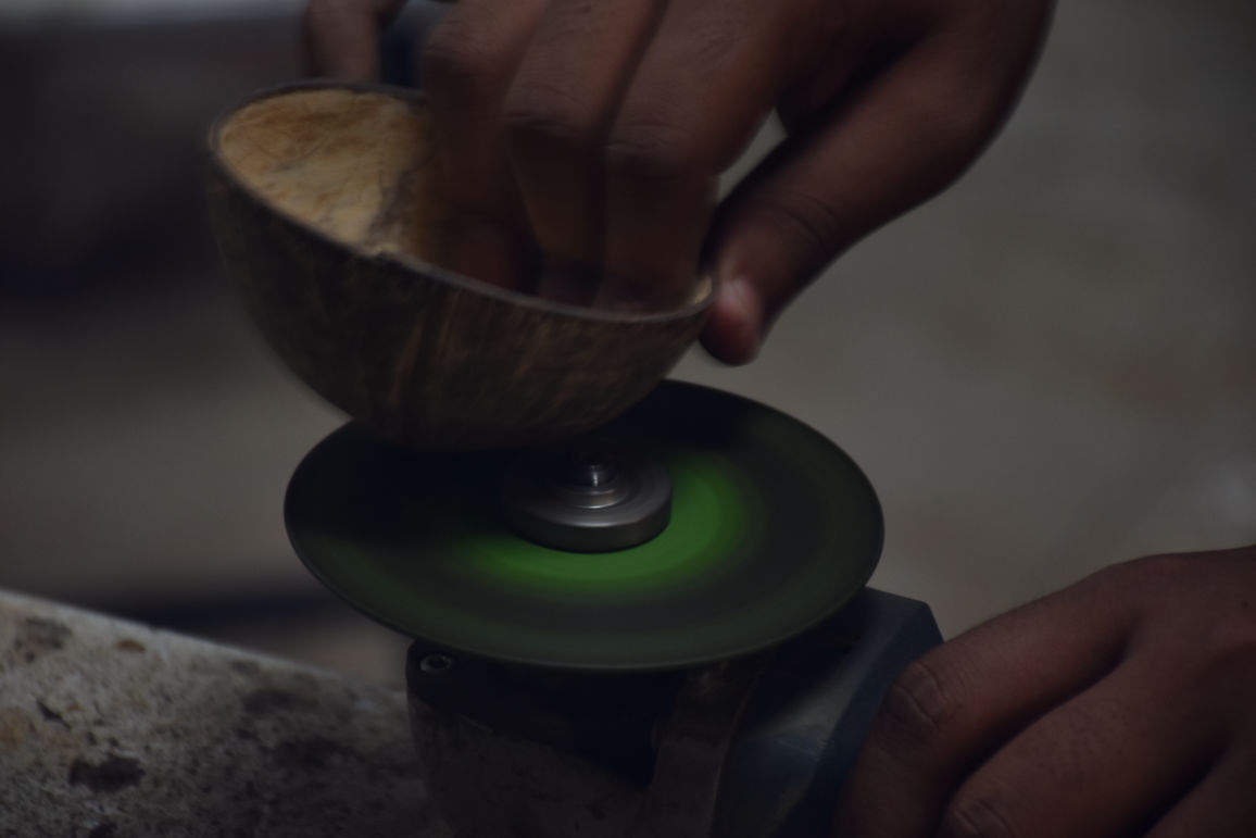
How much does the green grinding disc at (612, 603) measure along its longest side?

Around 128 mm.

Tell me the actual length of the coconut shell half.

Around 98 mm.

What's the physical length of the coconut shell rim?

Around 103 mm.

